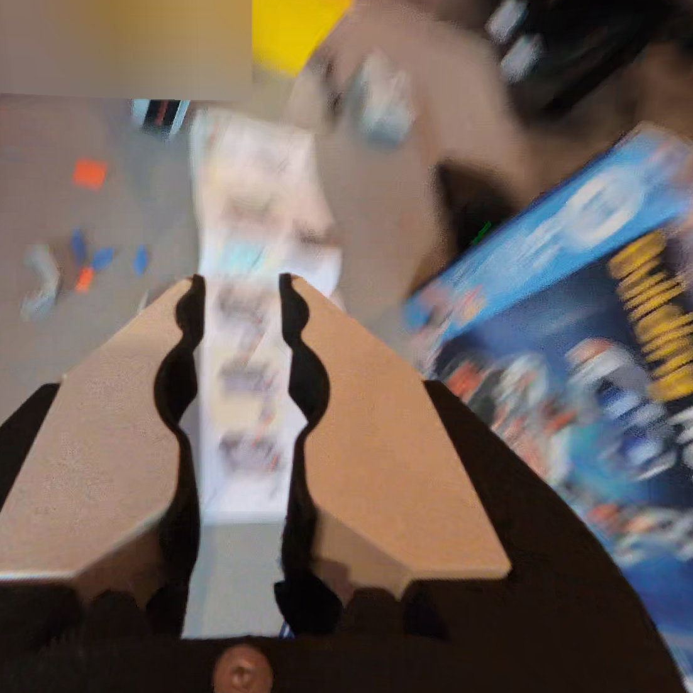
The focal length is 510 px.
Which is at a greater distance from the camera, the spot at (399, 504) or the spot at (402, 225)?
The spot at (402, 225) is the more distant one.
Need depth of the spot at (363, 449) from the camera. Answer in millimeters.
The camera is 83 mm from the spot at (363, 449).
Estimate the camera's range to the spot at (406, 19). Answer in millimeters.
746 mm or so.
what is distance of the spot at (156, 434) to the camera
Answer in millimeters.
Approximately 79 mm.
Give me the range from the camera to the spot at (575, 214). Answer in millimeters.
Roughly 359 mm from the viewpoint.
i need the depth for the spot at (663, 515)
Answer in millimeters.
I'd estimate 292 mm.
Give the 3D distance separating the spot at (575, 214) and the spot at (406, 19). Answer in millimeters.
approx 553 mm
